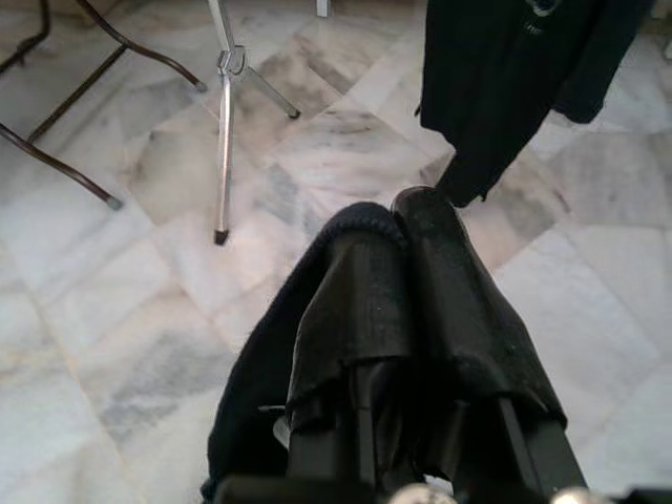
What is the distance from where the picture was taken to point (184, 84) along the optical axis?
124.7 cm

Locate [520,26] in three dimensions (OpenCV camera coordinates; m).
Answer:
(0.246, -0.297, 0.574)

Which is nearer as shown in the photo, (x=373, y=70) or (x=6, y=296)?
(x=6, y=296)

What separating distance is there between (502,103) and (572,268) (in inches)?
17.31

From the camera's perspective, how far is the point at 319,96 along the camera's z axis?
3.993ft

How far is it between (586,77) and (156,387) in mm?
826

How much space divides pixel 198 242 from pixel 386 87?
69.9cm

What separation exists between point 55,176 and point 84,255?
27.1 centimetres

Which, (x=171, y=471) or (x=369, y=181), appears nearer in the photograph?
(x=171, y=471)

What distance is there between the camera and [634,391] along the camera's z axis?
774 mm

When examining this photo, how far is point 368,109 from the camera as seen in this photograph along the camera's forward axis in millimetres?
1182

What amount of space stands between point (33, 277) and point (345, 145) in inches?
30.49

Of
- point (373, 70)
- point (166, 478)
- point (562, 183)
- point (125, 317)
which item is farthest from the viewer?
point (373, 70)

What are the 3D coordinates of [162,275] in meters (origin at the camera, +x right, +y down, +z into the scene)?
(-0.373, 0.062, 0.900)

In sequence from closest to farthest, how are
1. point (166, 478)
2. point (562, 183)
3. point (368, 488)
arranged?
1. point (368, 488)
2. point (166, 478)
3. point (562, 183)

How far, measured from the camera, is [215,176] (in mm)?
1041

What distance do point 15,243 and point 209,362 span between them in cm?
55.0

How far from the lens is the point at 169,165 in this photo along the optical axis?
3.500 feet

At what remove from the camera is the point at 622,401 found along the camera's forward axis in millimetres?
764

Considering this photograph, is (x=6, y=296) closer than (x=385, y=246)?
No

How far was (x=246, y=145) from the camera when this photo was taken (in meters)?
1.106

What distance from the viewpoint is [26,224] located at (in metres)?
0.973

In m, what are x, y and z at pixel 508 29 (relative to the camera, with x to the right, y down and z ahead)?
(0.239, -0.303, 0.595)
